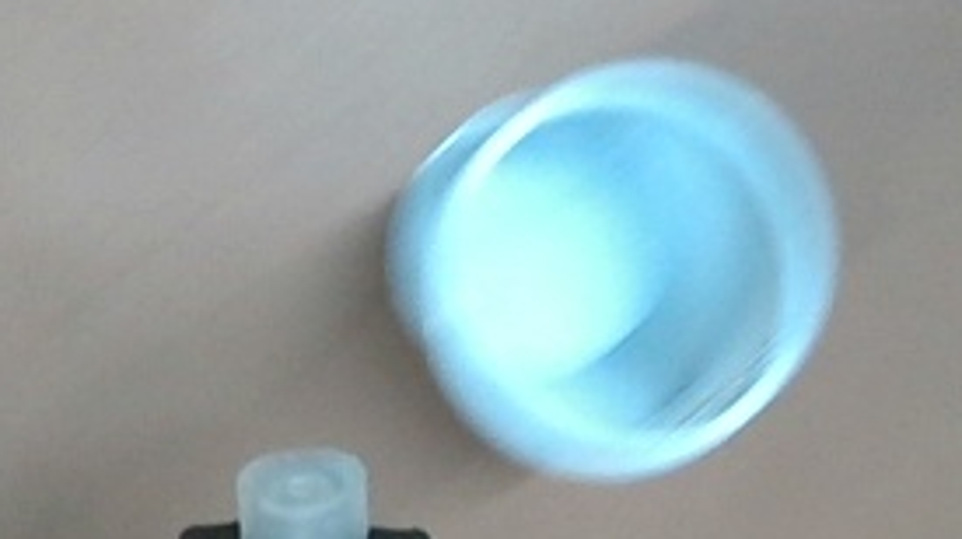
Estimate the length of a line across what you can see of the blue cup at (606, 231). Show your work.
Real size ≈ 9.3 cm
Endpoints: (537, 93), (714, 447)
Size in the image = √((714 - 537)² + (447 - 93)²) = 396 px
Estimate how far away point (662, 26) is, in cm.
41.2
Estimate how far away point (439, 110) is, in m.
0.40
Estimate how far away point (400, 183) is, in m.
0.40
